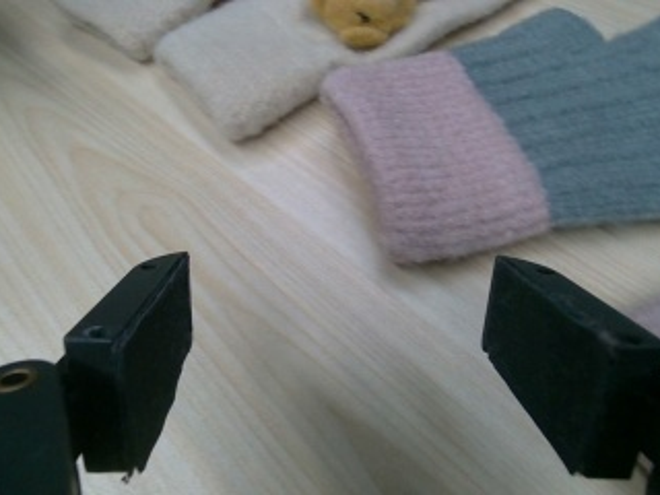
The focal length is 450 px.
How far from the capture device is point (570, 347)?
7.5 cm

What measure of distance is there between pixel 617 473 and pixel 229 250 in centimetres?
12.1

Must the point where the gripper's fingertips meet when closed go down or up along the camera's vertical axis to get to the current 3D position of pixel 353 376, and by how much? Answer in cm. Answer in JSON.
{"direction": "down", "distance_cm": 3.1}

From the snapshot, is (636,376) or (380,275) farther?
(380,275)

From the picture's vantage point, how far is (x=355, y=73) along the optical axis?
0.538 feet

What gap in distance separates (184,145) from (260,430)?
118 mm

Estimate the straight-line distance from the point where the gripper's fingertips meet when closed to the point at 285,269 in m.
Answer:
0.04

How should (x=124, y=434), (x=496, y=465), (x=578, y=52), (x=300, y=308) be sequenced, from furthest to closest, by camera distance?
(x=578, y=52), (x=300, y=308), (x=496, y=465), (x=124, y=434)

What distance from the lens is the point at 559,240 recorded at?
0.496 feet

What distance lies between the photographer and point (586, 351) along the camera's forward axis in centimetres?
7.1

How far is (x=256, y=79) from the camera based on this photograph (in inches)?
7.09

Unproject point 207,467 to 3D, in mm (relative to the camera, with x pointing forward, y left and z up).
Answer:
(122, 34, -61)

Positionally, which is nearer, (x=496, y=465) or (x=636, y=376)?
(x=636, y=376)

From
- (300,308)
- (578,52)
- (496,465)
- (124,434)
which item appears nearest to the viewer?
(124,434)

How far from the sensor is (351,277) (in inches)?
5.86

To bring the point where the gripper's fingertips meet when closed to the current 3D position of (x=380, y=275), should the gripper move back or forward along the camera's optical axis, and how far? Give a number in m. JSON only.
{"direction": "forward", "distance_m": 0.036}

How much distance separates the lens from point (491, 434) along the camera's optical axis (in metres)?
0.12

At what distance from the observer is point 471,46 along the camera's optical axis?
17.9 centimetres

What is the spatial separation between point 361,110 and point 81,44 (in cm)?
17.1

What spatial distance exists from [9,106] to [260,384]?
18.9 centimetres

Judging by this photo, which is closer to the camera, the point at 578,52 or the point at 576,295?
the point at 576,295

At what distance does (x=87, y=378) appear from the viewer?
6.2 centimetres

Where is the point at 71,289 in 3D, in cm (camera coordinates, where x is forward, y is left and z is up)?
(15.3, 9.2, -1.5)

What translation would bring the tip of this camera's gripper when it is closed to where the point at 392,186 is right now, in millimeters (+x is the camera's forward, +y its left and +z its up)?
(27, -19, 25)

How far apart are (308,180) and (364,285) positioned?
1.90 inches

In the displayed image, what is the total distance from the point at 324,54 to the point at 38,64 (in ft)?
0.51

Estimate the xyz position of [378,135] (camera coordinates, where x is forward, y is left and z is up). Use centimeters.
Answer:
(14.7, -1.5, 3.7)
